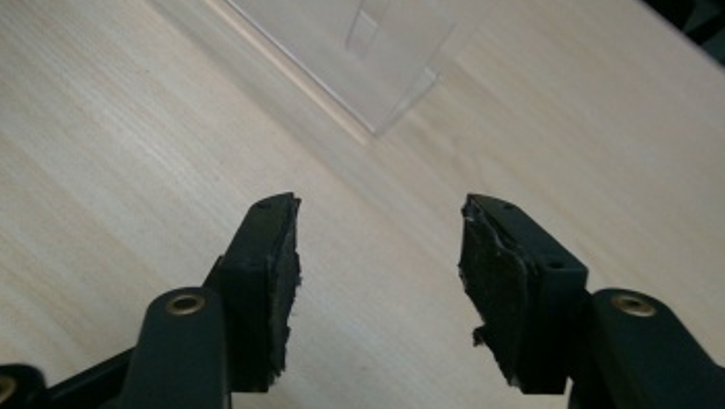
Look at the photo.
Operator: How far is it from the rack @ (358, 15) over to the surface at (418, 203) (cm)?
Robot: 8.4 centimeters
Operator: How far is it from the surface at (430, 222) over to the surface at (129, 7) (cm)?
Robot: 16.2 centimeters
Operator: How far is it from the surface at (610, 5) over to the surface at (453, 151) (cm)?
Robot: 29.2 centimeters
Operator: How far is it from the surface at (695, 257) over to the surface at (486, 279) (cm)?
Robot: 25.3 centimeters
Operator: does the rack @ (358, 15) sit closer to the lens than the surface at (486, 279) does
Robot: no
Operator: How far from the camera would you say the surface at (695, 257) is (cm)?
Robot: 27.7 centimeters
